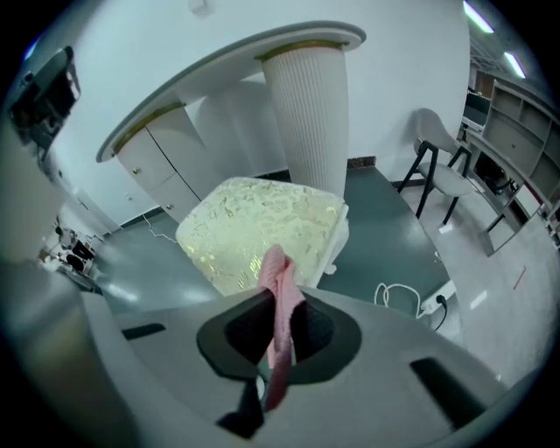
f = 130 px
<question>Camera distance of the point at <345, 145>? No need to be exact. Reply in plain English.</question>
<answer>It's roughly 17 inches from the lens.</answer>
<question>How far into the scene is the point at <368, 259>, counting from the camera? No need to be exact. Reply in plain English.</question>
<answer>The depth is 20 inches.</answer>
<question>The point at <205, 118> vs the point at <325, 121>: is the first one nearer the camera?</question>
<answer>No.</answer>
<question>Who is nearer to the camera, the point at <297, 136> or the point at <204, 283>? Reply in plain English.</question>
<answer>It's the point at <297, 136>.</answer>
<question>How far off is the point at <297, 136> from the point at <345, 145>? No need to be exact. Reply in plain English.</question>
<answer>I'd say 7 inches.</answer>
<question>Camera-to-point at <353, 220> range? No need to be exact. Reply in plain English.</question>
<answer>Approximately 26 inches.</answer>
